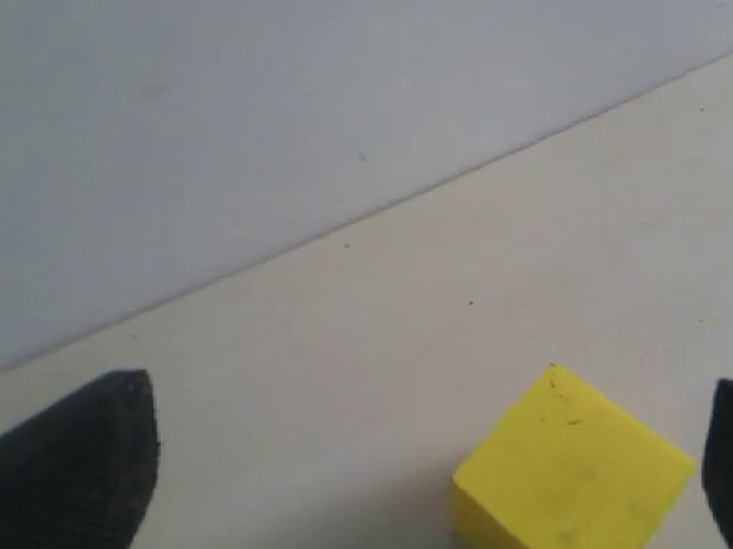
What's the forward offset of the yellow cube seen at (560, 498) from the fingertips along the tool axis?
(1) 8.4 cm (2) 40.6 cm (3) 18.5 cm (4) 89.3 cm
(1)

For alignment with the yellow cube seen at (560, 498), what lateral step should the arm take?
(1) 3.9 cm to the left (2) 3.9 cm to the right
(2)

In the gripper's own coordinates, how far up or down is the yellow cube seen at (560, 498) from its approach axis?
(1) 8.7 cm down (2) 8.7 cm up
(1)

